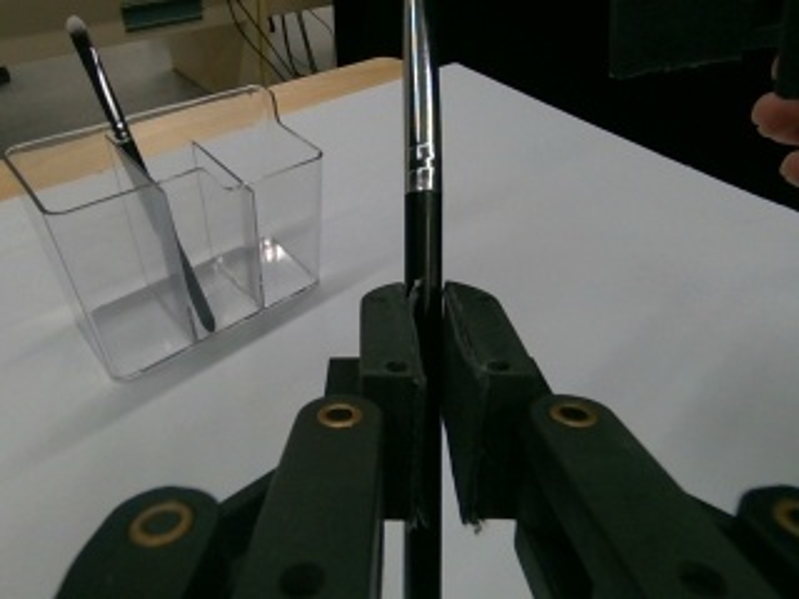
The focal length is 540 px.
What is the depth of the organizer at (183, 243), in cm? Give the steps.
Physical size ≈ 13.1 cm
Opposite edges: (56, 269), (321, 153)
Size in pixels = sqrt((321 - 56)^2 + (269 - 153)^2) = 289 px
Distance = focal length * physical size / size in pixels = 540 * 13.1 / 289 = 24.5 cm
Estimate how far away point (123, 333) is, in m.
0.25
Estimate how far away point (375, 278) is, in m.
0.34
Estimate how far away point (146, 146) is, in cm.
26.7
